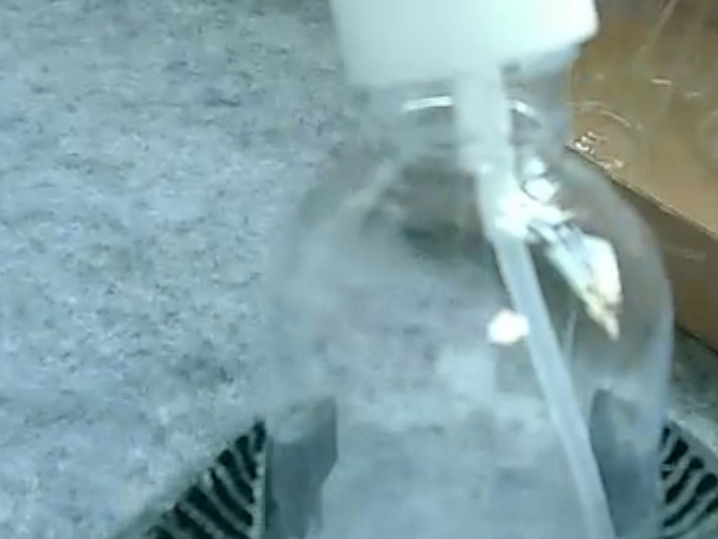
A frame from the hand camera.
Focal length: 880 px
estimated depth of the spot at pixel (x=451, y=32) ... 87 millimeters.
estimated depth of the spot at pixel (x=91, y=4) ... 347 millimeters.
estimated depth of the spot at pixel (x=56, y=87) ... 312 millimeters.
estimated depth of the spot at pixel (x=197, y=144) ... 293 millimeters.
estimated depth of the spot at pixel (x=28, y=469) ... 215 millimeters.
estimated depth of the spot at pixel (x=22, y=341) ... 240 millimeters.
